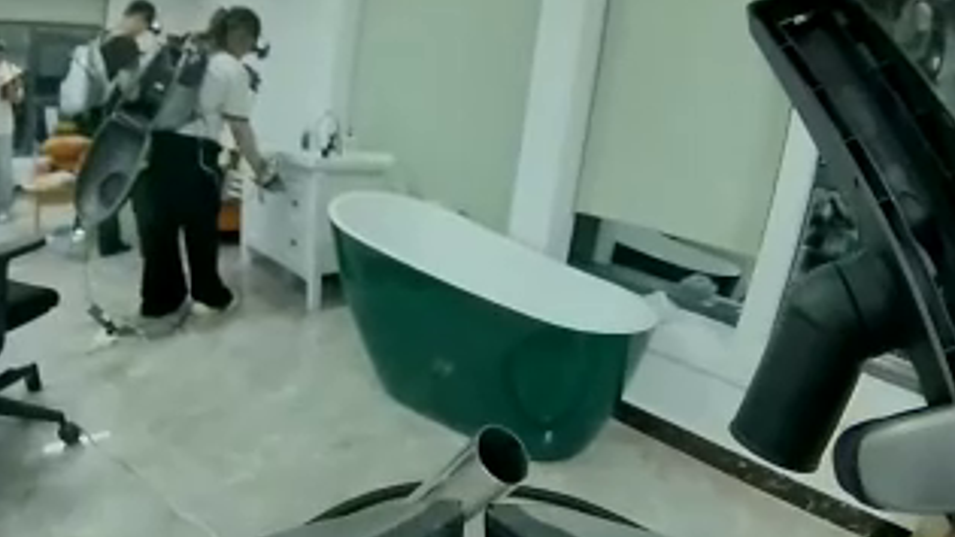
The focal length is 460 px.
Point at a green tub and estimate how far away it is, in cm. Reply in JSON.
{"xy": [486, 314], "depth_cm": 128.5}
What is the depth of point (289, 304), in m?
2.338
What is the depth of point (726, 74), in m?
1.449
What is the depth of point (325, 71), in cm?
277.1
